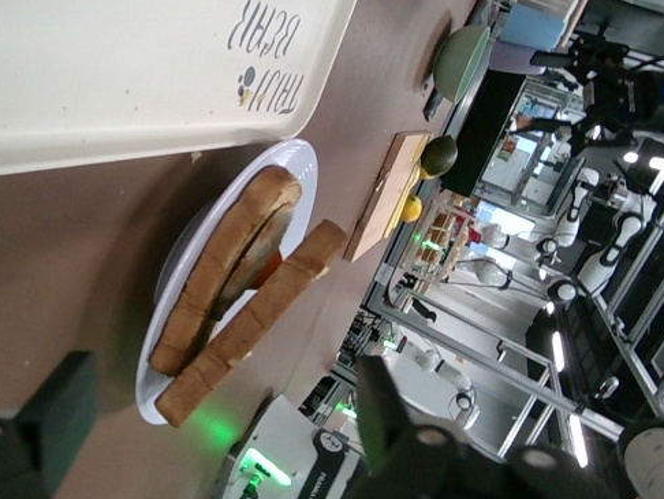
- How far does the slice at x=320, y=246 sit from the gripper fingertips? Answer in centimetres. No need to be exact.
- 14 cm.
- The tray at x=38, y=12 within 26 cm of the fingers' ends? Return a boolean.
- true
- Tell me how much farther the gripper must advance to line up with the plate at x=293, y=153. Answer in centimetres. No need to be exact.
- Looks like 20 cm.
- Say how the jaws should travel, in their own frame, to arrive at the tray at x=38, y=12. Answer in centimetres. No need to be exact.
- The gripper should go 6 cm left, 12 cm up and 2 cm forward.
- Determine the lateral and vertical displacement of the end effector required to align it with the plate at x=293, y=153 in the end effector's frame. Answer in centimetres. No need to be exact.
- It's 3 cm right and 7 cm up.
